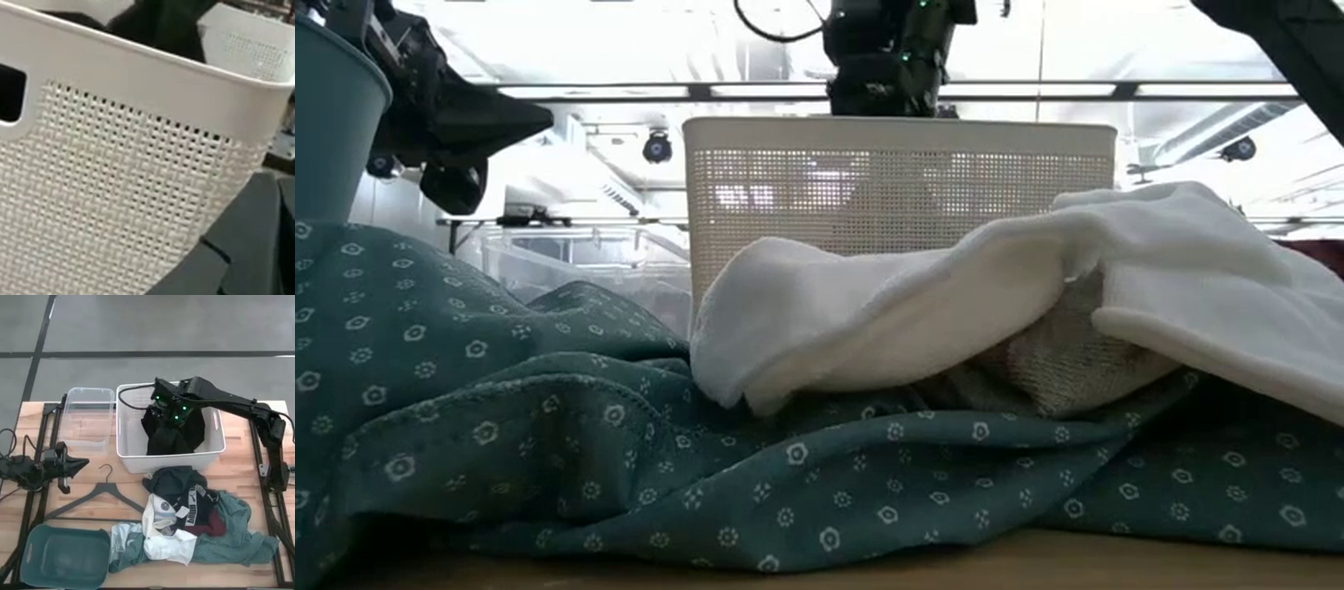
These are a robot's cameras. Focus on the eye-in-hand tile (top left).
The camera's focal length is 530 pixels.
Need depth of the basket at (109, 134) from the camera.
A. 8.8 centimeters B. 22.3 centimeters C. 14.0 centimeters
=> B.
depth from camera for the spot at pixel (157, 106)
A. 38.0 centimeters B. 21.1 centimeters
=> B.
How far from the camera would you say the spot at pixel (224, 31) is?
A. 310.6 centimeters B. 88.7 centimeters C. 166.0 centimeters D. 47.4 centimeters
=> D.
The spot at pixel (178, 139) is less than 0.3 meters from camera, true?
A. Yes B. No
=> A.
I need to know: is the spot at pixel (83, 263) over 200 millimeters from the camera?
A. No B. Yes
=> B.
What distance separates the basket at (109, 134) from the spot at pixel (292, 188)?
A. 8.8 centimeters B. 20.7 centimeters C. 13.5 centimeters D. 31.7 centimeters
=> C.
